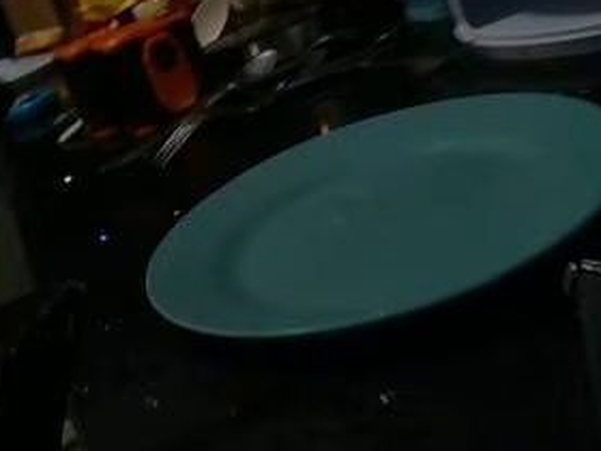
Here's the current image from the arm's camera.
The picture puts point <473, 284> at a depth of twenty-nine centimetres.
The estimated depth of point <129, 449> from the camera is thirty centimetres.
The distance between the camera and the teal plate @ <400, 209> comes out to forty centimetres.
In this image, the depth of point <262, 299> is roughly thirty-six centimetres.
